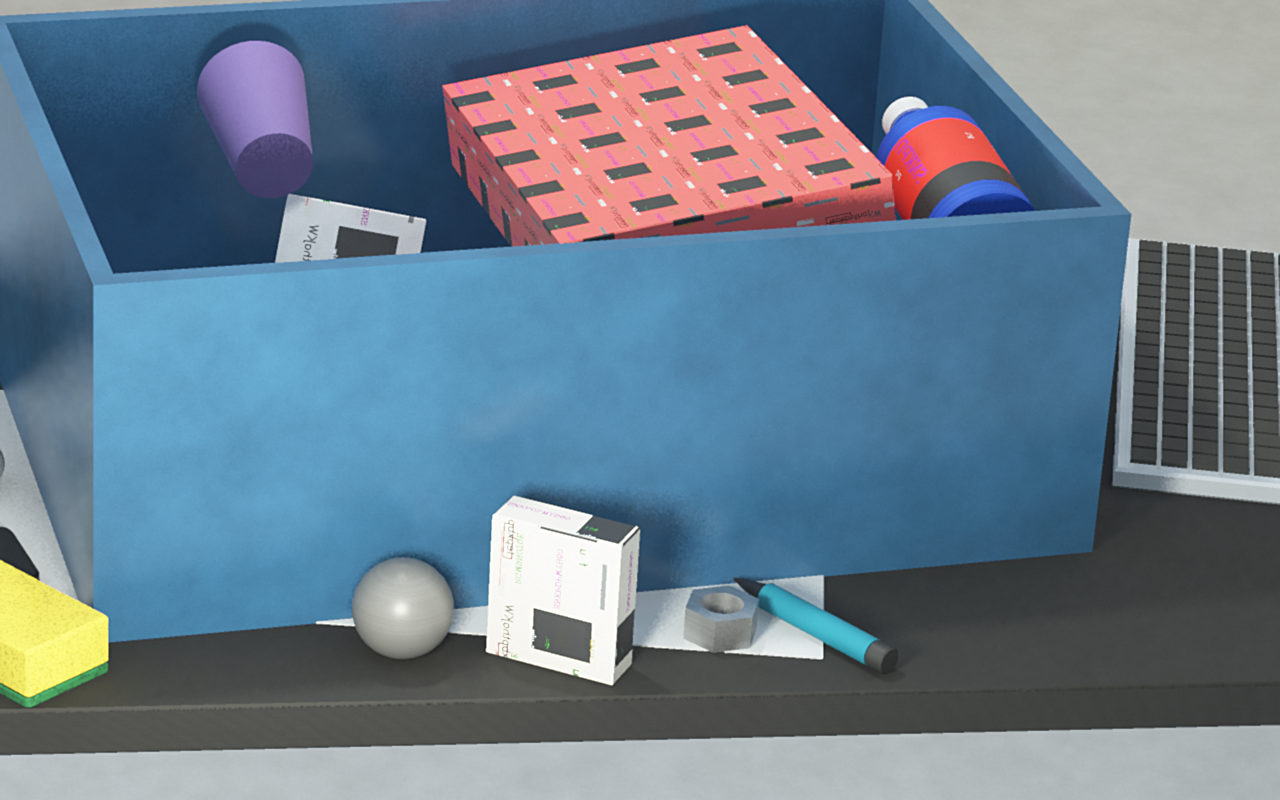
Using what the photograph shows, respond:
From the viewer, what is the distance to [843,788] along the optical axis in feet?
12.341

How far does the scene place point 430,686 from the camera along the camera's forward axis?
2.365m

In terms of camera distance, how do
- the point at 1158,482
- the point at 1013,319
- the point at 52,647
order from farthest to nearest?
the point at 1158,482 > the point at 1013,319 > the point at 52,647

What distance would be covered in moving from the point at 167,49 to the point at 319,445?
396 mm

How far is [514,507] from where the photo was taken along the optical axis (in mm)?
2371

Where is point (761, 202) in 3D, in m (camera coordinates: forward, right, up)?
(2.454, 0.070, 0.113)

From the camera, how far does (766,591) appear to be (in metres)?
2.453

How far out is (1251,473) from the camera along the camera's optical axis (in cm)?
262.7

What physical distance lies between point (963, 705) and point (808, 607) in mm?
107

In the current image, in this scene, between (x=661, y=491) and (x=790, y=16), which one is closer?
(x=661, y=491)

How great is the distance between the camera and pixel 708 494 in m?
2.458

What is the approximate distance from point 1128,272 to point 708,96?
41.4cm

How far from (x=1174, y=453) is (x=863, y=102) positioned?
0.344 metres

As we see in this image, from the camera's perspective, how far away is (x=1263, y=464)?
103.64 inches

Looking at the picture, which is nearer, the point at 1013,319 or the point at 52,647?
the point at 52,647

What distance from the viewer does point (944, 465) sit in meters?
2.496

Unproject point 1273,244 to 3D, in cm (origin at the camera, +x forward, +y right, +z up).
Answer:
(489.1, 72.4, 17.8)
